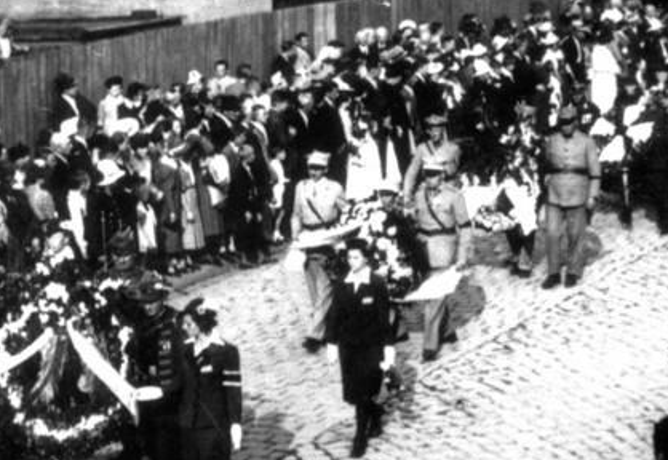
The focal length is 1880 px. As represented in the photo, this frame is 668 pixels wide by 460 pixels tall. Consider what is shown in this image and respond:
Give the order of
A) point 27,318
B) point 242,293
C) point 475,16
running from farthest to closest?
point 475,16, point 242,293, point 27,318

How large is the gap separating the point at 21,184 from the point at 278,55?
8982mm

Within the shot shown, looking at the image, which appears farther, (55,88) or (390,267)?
(55,88)

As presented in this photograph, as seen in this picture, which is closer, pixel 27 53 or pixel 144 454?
pixel 144 454

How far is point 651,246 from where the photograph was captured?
69.0 feet

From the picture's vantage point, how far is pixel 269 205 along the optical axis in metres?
20.8

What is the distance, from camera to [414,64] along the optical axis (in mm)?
24226

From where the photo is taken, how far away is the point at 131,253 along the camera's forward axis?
46.4 feet

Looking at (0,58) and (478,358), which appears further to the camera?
(0,58)

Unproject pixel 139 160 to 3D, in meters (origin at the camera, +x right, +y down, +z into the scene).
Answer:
(-1.97, -0.71, 19.11)

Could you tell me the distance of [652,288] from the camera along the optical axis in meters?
19.2

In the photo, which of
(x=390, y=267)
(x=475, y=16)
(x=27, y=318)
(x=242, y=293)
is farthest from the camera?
(x=475, y=16)

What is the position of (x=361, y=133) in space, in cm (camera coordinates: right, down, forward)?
(33, -115, 2226)

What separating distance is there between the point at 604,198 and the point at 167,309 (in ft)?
35.9

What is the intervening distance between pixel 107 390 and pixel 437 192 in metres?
4.39

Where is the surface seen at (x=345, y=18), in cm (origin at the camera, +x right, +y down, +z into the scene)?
(19, -334, 2959)

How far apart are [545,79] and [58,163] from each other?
27.1 ft

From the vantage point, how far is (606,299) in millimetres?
18676

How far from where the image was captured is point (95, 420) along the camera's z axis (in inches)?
525

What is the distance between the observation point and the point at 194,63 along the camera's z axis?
2511cm

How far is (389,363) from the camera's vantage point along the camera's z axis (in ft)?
47.2

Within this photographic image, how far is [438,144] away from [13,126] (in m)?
5.84

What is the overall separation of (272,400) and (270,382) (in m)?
0.55
